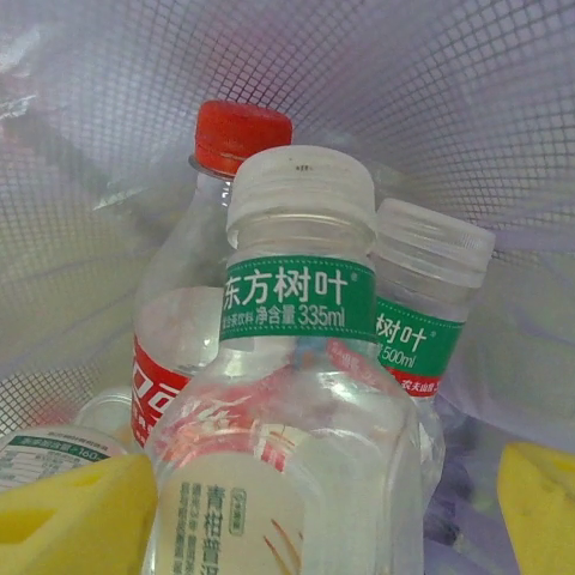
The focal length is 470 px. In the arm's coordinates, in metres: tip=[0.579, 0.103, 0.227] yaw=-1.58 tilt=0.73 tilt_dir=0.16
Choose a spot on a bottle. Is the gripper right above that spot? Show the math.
Bottle: pixel (294, 452)
Where the gripper would land: (326, 471)
Offset right in the image: about -0.004 m
Offset up in the image: about 0.004 m
Image right, in the arm's axes = (cos(yaw), sin(yaw)) = (cos(-1.58), sin(-1.58)) = (-0.009, -1.000)
Image up, in the arm's axes = (-sin(yaw), cos(yaw)) = (1.000, -0.009)
Move = offset right * image right + offset up * image up = -0.004 * (-0.009, -1.000) + 0.004 * (1.000, -0.009) = (0.004, 0.004) m
Goal = tip + move = (0.579, 0.103) + (0.004, 0.004) = (0.583, 0.107) m
Length of the move = sqrt(0.004^2 + 0.004^2) = 0.006 m
Lined up (within 0.02 m)? 0.006 < 0.02, so yes
